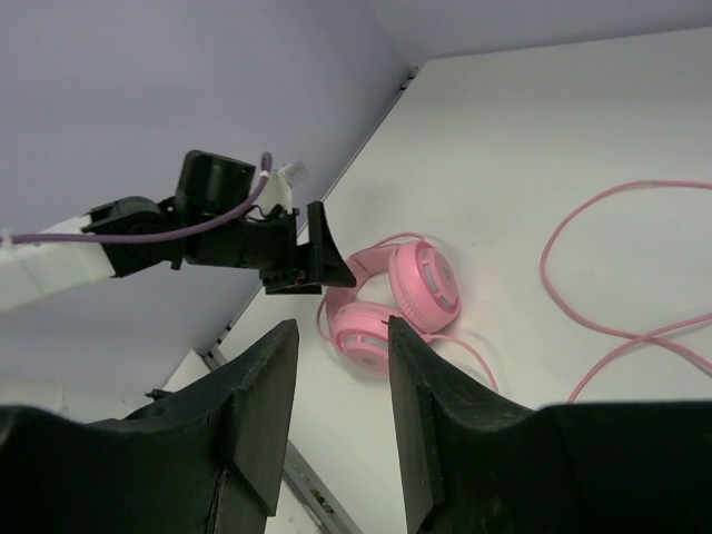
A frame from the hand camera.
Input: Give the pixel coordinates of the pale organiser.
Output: I can't answer that: there isn't a pale organiser in the photo.
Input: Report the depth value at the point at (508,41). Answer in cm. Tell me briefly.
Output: Somewhere near 71.8 cm.
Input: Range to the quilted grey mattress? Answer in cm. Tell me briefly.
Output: I can't tell, because I don't see any quilted grey mattress.
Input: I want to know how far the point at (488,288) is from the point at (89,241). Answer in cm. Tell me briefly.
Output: About 40.9 cm apart.
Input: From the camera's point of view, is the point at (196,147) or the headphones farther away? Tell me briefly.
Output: It's the point at (196,147).
